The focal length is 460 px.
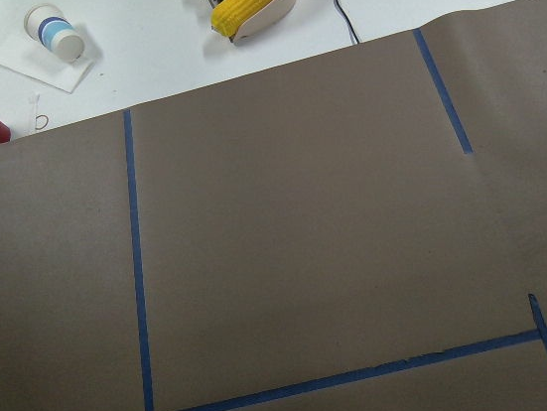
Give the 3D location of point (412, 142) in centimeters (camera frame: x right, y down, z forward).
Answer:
(16.4, -7.4, 54.2)

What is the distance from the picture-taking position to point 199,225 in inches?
21.64

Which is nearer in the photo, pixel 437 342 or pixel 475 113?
pixel 437 342

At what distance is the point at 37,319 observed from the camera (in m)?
0.539

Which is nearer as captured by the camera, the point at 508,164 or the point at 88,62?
the point at 508,164

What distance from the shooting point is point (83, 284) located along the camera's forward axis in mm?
546

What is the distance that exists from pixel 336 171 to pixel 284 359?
222mm

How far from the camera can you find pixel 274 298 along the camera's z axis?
497mm

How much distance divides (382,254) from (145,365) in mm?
281

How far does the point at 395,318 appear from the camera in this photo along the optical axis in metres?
0.465

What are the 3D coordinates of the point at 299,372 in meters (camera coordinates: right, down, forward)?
(0.026, 0.169, 0.461)

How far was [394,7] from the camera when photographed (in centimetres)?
76.5

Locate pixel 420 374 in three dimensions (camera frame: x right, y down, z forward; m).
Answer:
(0.142, 0.164, 0.440)

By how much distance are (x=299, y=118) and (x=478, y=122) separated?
21.2 centimetres

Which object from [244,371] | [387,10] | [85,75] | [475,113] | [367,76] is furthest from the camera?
[85,75]

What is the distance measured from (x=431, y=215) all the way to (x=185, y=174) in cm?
29.9

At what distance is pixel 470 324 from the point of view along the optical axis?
0.449 metres

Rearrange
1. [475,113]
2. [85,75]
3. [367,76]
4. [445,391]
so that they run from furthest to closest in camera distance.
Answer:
[85,75] → [367,76] → [475,113] → [445,391]

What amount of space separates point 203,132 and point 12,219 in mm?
270

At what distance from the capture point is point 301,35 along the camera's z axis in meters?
0.776

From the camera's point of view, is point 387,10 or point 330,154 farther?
point 387,10

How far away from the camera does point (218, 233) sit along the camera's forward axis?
21.29 inches

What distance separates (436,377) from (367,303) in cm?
9.6
